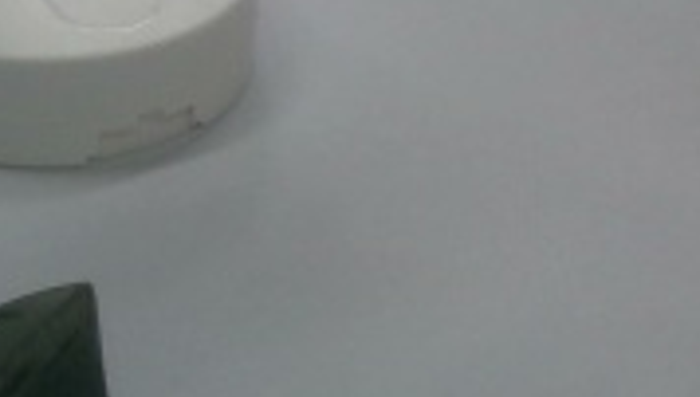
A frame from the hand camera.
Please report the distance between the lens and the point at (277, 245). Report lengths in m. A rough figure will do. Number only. 0.19
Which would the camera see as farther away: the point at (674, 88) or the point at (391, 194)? point at (674, 88)
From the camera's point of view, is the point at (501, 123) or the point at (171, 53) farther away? point at (501, 123)
